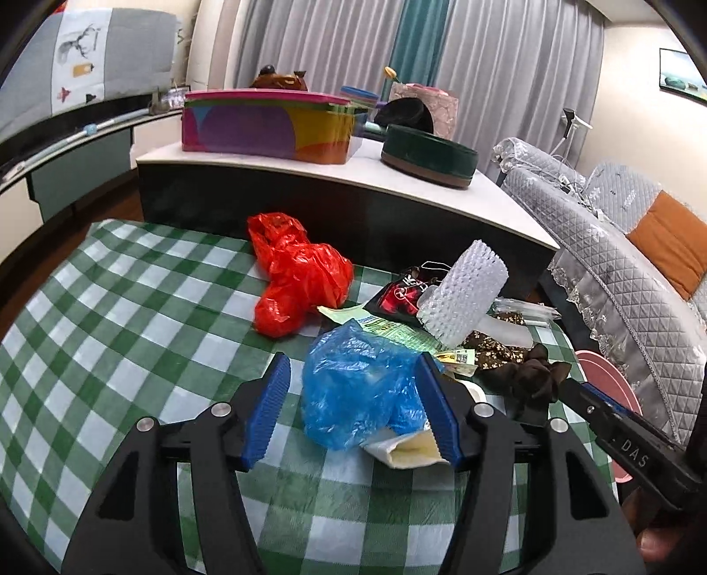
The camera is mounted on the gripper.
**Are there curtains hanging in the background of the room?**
Yes, there are curtains hanging in the background.

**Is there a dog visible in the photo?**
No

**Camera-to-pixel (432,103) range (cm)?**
63.5 cm

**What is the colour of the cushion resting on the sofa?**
Orange-brown

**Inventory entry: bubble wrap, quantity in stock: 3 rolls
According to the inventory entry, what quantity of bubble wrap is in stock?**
3 rolls

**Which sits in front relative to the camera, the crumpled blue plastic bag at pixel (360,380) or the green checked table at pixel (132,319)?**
The crumpled blue plastic bag

